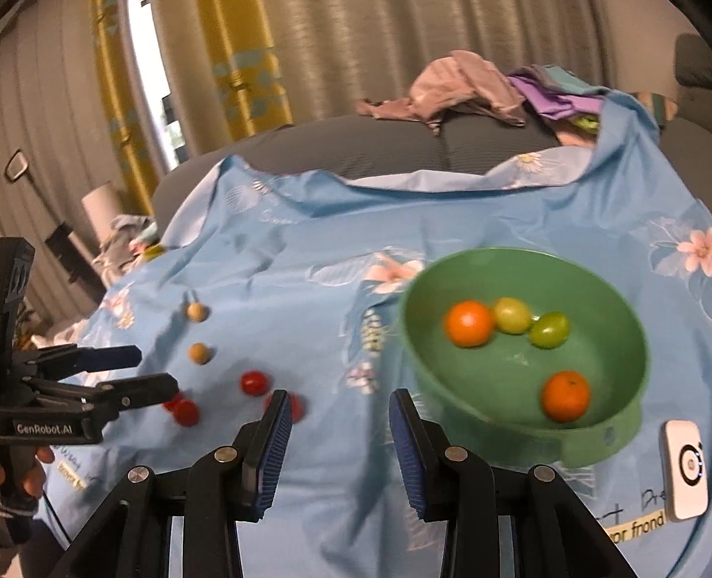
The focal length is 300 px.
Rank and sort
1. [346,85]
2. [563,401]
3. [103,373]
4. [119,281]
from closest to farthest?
[563,401]
[103,373]
[119,281]
[346,85]

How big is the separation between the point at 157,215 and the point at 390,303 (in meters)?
0.75

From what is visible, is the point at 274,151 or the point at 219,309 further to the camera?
the point at 274,151

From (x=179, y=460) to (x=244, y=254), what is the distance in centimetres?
33.8

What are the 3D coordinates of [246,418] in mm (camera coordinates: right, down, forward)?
(-101, 119, 249)

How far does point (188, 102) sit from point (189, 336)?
96.7cm

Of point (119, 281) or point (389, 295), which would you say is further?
point (119, 281)

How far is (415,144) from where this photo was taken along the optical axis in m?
0.59

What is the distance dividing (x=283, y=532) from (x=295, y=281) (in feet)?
0.98

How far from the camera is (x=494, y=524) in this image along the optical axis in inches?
1.80

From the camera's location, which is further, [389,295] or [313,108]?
[313,108]

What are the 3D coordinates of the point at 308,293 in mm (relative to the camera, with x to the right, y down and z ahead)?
(-61, 6, 386)

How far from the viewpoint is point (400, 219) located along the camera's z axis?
1.772ft

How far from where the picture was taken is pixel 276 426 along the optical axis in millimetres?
88

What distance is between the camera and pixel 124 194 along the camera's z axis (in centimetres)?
104.3

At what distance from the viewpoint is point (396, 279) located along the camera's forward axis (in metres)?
0.36

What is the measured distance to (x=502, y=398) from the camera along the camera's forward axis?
0.22 metres

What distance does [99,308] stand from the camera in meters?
0.45

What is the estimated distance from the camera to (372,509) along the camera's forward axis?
0.519 ft

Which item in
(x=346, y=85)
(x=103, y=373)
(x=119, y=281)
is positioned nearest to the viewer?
(x=103, y=373)

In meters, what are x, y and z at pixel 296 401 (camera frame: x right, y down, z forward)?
(-0.054, 0.101, 0.257)

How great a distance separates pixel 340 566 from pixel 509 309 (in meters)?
0.26

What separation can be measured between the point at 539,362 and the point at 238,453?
26.7 centimetres
